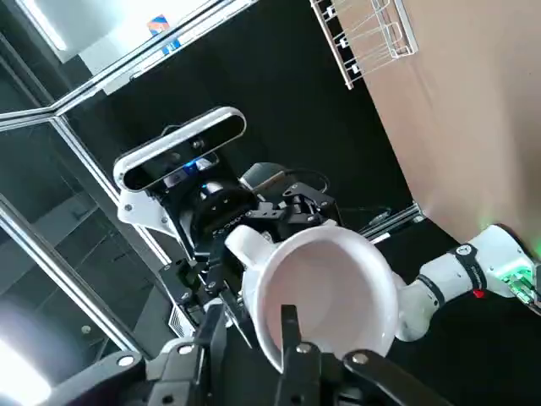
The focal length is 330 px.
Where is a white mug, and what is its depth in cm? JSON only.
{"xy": [327, 271], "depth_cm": 18.3}
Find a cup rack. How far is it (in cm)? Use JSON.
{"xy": [368, 34], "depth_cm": 103.6}
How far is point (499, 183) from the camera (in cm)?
77.8
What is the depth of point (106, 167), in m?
1.400
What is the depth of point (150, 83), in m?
1.319
